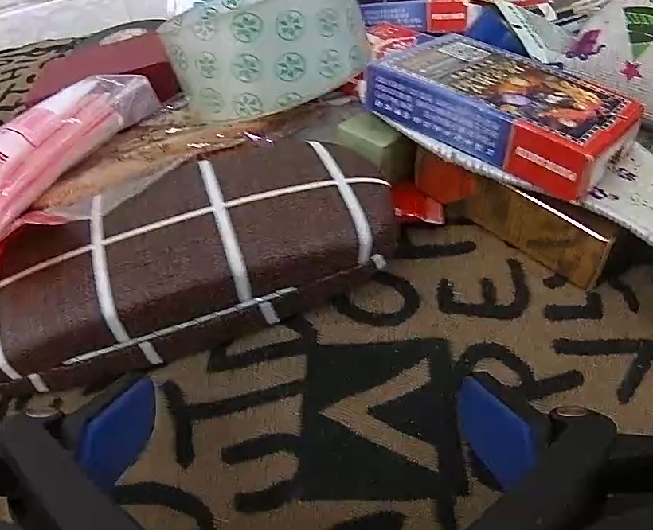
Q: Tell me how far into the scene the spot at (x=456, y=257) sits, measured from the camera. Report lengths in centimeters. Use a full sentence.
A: The spot at (x=456, y=257) appears at a camera distance of 18.0 centimeters.
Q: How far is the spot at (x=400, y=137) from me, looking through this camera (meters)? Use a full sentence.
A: Seen from the camera, the spot at (x=400, y=137) lies at a depth of 0.190 meters.
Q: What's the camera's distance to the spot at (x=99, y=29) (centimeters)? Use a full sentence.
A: From the viewpoint of this photo, the spot at (x=99, y=29) is 41.2 centimeters away.
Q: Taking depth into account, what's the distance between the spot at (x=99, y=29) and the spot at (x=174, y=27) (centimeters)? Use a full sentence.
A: The vector from the spot at (x=99, y=29) to the spot at (x=174, y=27) has a length of 26.1 centimeters.
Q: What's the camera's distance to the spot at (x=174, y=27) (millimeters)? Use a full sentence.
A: The range from the camera to the spot at (x=174, y=27) is 201 millimeters.
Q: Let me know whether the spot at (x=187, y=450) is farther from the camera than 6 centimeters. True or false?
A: True
